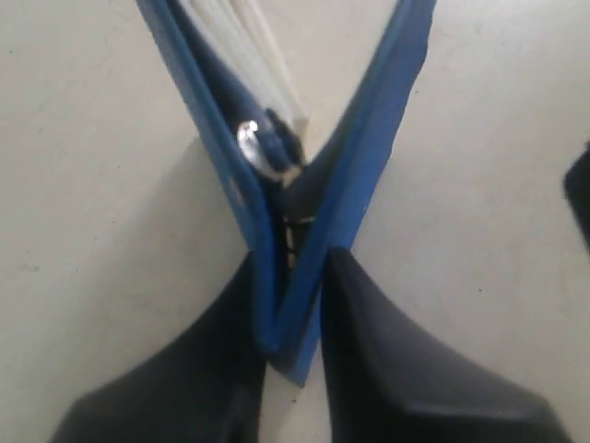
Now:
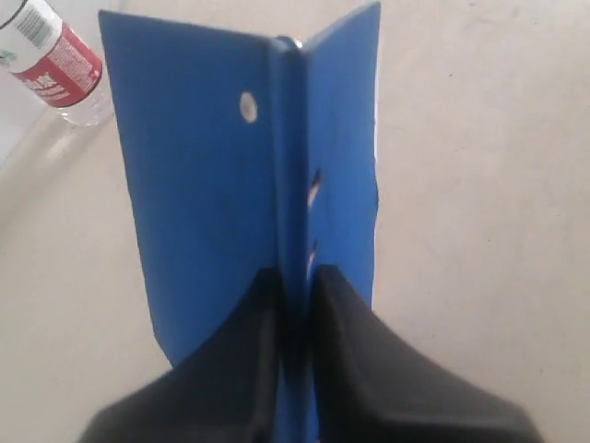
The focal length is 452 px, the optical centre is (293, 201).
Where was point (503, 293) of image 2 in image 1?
[494, 349]
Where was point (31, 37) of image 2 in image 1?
out of view
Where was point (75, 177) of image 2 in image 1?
out of view
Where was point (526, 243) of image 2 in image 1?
[514, 283]
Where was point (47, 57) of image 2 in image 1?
out of view
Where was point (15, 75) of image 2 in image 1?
out of view
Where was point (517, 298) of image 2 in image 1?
[511, 356]
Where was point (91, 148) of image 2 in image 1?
out of view
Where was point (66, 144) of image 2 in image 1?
out of view
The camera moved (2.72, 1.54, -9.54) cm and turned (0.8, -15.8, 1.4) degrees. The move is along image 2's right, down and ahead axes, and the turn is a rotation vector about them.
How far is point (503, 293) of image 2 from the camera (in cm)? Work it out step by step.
Same point in image 1: (494, 349)
Lens distortion: small
With the camera's turn undone = (494, 349) rotated by (-0.8, 15.8, -1.4) degrees = (676, 377)
Parallax in x = 676 − 503 = 173 px
Pixels from centre = 676 − 293 = 383 px
Depth = (focal length × move right − pixels from centre × move ahead) ÷ parallax = (452 × 2.72 − 383 × (-9.54)) ÷ 173 = (1229.44 − (-3653.82)) ÷ 173 = 4883.26 ÷ 173 = 28.2 cm
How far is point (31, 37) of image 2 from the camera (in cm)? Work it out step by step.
Same point in image 1: out of view, so can't triangulate
Depth by eye ≈ 35.6 cm
